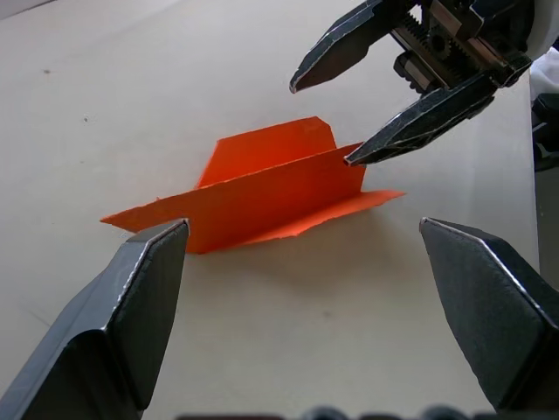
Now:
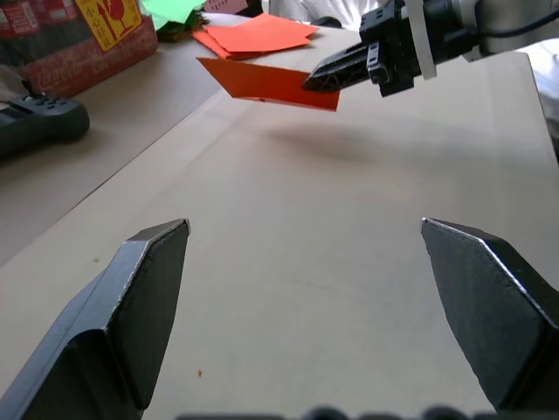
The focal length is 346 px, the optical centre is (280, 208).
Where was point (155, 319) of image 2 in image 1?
on the gripper
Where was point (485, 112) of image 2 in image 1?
hidden
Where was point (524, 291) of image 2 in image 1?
on the gripper
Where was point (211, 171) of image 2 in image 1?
[187, 26]
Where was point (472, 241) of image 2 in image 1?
on the gripper
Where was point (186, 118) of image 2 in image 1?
out of view
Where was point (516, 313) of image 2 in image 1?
on the gripper
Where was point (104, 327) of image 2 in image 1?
on the gripper
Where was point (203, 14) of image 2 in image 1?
out of view
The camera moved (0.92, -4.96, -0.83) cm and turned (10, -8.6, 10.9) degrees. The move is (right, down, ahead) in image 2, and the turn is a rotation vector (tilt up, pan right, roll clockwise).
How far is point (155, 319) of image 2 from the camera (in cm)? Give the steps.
Same point in image 1: it moves with the camera, so can't triangulate
Estimated depth ≈ 7.5 cm
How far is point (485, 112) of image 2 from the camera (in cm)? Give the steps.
Same point in image 1: hidden, so can't triangulate
Estimated depth ≈ 39.0 cm
